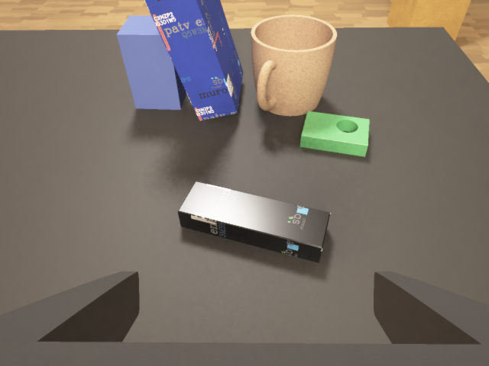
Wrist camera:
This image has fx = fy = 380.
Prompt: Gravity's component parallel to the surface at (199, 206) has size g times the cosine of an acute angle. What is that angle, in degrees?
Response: 90

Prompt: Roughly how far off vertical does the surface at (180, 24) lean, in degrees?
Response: 0

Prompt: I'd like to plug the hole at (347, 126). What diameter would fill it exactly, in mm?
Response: 23

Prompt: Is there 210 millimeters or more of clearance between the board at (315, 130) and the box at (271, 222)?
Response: no

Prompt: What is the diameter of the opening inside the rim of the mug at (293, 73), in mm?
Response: 83

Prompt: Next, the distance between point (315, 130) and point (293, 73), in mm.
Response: 63

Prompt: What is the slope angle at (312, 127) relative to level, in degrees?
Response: 0

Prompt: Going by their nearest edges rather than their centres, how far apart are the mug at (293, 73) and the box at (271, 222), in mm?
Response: 115

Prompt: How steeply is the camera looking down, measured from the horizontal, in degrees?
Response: 45

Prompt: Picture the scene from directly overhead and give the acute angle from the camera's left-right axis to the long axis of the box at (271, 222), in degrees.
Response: 18

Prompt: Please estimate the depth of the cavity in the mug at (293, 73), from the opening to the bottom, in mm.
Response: 77

